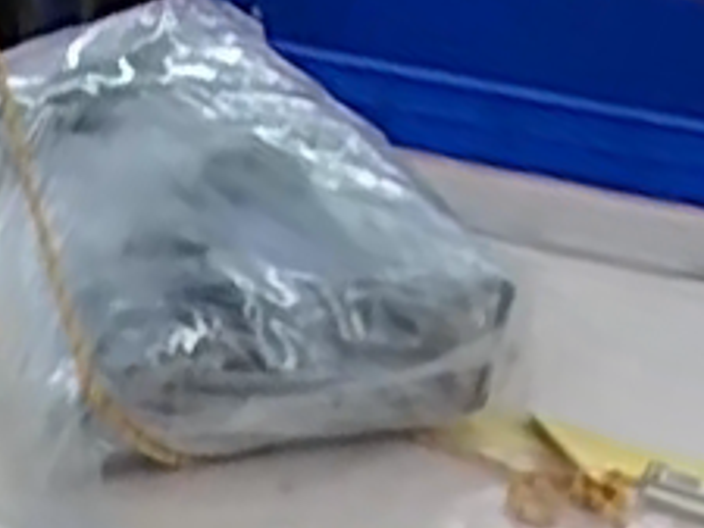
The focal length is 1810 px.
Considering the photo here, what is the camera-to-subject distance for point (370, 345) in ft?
1.790

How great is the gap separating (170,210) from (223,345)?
1.90 inches

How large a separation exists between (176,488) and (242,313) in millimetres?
55

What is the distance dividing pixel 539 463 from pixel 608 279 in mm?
197

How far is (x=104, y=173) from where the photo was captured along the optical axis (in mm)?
547

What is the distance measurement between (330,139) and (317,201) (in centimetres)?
3.5

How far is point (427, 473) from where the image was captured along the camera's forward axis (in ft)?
1.847

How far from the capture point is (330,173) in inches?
21.92

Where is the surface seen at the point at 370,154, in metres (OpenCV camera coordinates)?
(0.006, -0.035, 0.580)

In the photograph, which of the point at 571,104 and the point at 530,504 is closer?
the point at 530,504

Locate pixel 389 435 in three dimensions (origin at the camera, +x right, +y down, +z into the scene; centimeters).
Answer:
(1.2, 5.4, 56.3)

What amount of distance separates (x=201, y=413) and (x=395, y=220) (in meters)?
0.089

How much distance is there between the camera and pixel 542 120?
2170 millimetres

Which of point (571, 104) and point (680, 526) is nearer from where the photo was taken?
point (680, 526)

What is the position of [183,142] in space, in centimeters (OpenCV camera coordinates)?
(-5.2, -3.8, 55.8)

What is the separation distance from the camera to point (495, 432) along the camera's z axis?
585 mm

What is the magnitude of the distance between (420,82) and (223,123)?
1549 millimetres

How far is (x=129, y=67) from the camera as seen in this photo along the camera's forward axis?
0.575 meters

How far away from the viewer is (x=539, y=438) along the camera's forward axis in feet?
1.902

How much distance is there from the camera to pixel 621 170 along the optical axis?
2.245 metres
